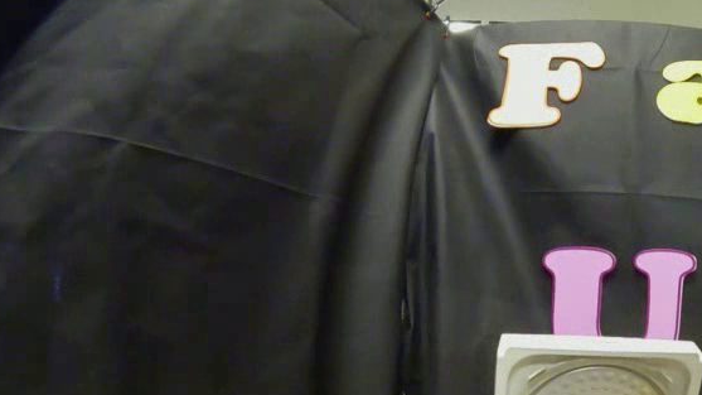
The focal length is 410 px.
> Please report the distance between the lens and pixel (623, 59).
0.807 metres
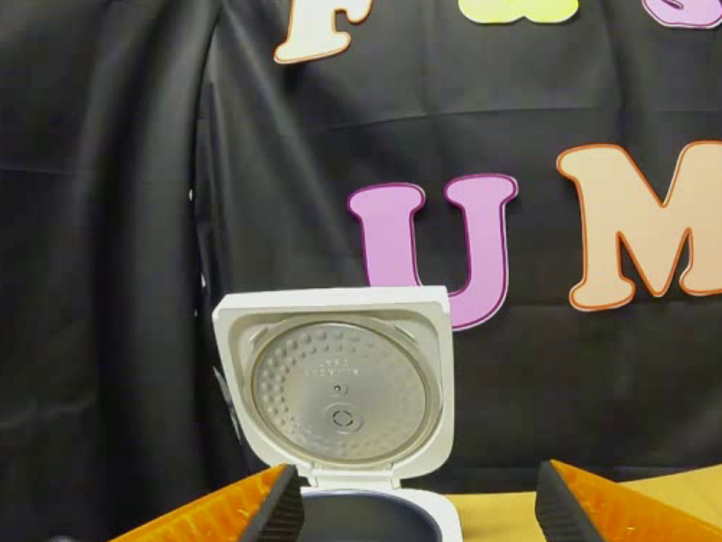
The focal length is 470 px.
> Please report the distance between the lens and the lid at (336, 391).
0.439 metres
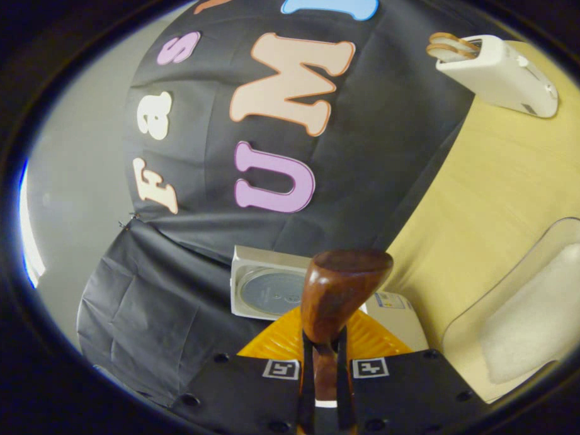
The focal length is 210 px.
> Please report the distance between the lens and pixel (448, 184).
0.382 metres
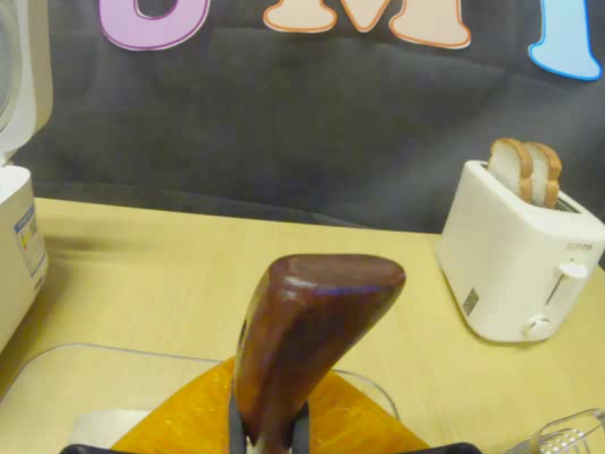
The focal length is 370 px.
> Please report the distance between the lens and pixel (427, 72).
0.554 metres
